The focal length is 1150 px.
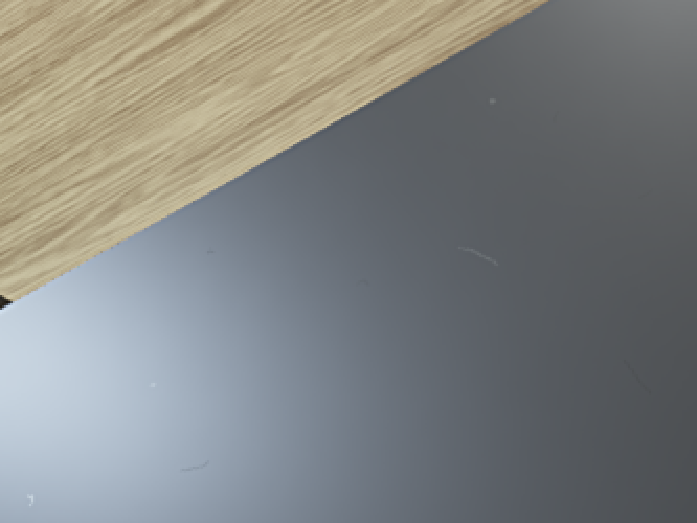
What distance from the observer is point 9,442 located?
1.949 ft

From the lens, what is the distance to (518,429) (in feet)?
1.484

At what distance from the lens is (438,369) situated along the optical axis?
1.586 feet

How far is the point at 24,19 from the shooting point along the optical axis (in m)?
2.245
